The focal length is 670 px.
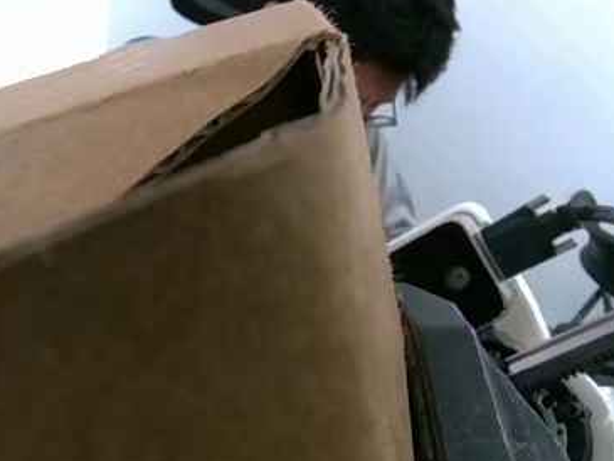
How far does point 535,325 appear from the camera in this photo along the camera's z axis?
0.759ft

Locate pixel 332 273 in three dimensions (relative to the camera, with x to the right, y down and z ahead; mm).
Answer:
(2, 4, 56)

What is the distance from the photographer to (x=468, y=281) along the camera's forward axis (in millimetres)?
232

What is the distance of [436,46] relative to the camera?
842 mm

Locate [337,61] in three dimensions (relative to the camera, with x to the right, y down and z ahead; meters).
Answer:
(0.003, -0.017, 0.066)

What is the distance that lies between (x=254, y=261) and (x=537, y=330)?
20.1cm

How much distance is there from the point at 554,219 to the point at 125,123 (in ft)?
0.633

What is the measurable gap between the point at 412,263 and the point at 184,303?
195 millimetres

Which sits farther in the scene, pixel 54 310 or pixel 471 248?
pixel 471 248

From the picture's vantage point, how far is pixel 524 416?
6.8cm

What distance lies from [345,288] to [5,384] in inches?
1.08

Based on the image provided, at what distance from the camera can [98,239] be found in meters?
0.050

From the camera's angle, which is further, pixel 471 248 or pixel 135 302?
pixel 471 248

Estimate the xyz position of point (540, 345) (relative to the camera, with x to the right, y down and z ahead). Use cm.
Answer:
(7.3, 3.6, 20.4)

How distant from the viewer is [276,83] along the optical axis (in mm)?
65

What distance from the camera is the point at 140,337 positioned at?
1.98 inches

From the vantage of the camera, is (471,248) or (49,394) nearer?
(49,394)

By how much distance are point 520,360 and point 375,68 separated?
0.678 m

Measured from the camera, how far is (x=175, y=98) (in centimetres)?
6.5

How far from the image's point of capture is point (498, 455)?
0.061 metres
